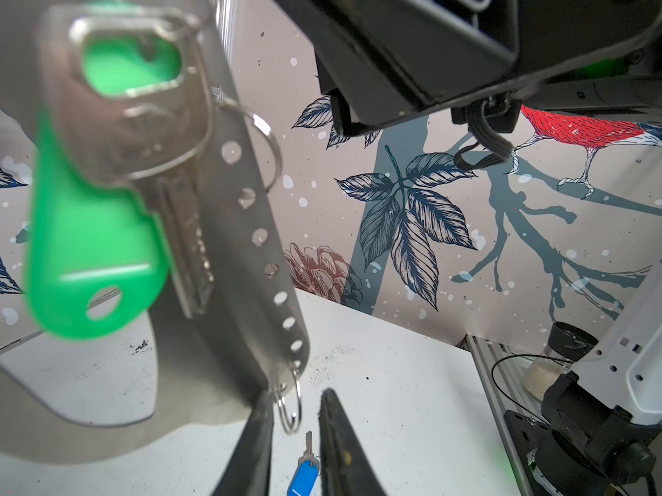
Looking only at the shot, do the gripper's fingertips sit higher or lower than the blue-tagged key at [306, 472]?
higher
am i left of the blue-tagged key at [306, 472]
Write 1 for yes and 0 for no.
1
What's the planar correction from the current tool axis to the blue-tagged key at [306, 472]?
right by 0.013 metres, then down by 0.284 metres
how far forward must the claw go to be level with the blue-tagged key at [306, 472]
approximately 0.115 metres
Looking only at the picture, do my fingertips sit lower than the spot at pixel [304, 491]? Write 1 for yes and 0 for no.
0
